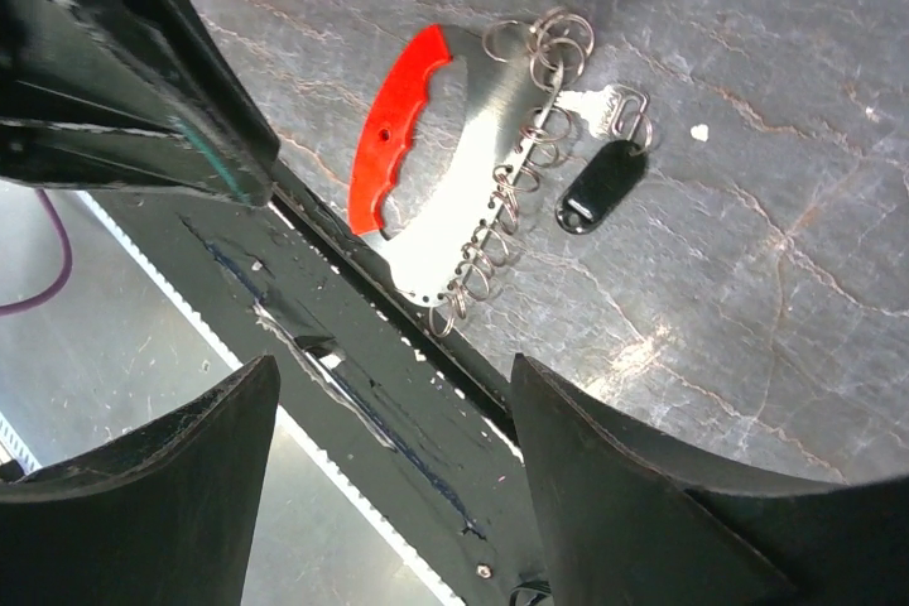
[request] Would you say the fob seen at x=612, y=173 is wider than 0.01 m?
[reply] Yes.
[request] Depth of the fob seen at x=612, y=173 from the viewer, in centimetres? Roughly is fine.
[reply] 24 cm.
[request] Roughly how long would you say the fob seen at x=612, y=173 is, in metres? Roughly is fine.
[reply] 0.05 m.
